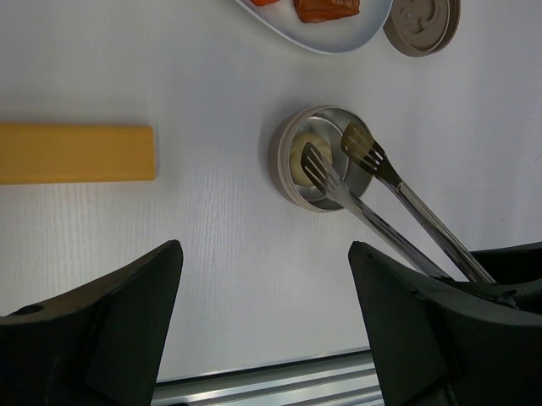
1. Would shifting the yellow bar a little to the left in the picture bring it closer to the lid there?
no
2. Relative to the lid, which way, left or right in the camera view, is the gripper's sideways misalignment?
left
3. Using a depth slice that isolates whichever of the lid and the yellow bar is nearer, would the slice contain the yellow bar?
yes
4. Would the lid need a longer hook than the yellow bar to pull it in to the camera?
yes
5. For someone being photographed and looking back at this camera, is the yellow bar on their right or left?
right
